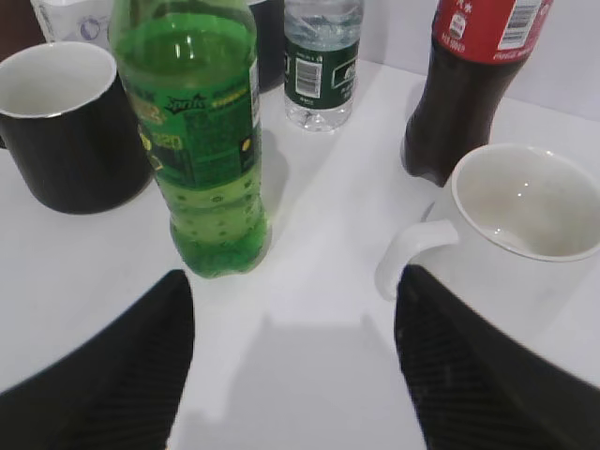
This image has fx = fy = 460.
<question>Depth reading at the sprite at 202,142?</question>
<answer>about 196 mm</answer>
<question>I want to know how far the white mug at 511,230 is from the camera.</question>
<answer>about 279 mm</answer>
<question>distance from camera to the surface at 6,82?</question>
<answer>about 290 mm</answer>
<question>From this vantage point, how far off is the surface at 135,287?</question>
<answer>about 283 mm</answer>
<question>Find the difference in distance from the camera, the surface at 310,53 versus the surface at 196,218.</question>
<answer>about 89 mm</answer>
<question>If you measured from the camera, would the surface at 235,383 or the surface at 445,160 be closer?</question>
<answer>the surface at 235,383</answer>
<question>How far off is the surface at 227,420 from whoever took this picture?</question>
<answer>about 236 mm</answer>
